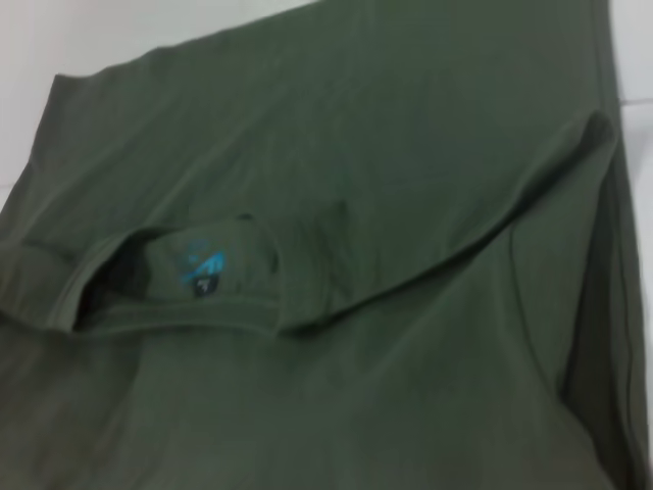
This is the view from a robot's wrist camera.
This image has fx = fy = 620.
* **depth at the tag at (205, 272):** 420 millimeters
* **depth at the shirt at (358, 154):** 416 millimeters
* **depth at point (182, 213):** 466 millimeters
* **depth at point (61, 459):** 387 millimeters
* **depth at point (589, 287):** 299 millimeters
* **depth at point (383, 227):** 373 millimeters
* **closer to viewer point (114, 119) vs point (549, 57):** Point (549, 57)
